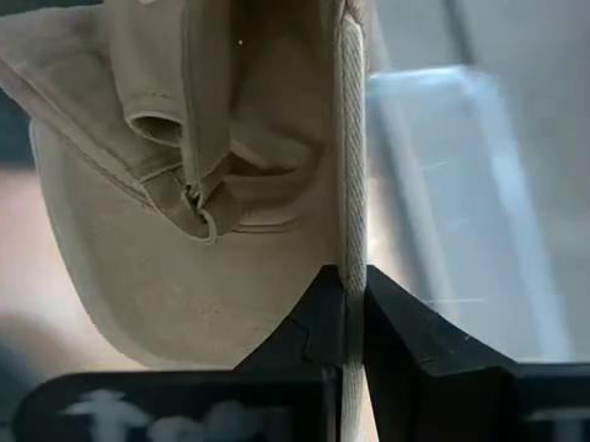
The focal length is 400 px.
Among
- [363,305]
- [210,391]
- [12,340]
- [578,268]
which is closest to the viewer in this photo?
[210,391]

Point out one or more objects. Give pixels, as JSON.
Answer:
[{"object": "hat", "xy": [173, 195]}, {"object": "bin wall", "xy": [456, 210]}]

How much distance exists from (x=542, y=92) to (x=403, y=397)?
186.3 centimetres

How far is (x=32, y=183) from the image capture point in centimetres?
33.0

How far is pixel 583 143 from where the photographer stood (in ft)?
5.225

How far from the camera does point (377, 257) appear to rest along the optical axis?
444 millimetres

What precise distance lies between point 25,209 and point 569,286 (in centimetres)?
170.5

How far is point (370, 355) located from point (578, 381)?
0.195 feet

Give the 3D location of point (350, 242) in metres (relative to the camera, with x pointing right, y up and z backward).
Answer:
(0.013, -0.005, -0.094)

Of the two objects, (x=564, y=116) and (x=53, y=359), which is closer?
(x=53, y=359)

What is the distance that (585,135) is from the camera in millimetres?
1604

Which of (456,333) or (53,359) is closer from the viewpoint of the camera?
(456,333)

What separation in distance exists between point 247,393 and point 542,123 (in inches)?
72.40

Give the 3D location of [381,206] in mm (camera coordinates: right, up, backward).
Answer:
(99, 16, -454)

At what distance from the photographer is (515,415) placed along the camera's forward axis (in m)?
0.036

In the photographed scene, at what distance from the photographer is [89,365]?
1.053 ft

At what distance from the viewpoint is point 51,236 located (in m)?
0.328

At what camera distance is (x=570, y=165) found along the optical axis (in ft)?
5.078
